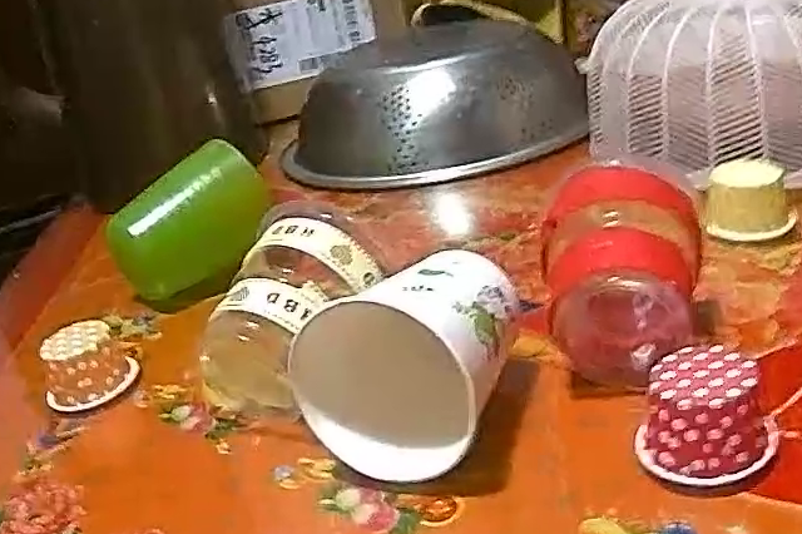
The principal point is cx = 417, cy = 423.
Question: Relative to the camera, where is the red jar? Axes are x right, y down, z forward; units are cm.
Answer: (8.6, -4.3, 33.5)

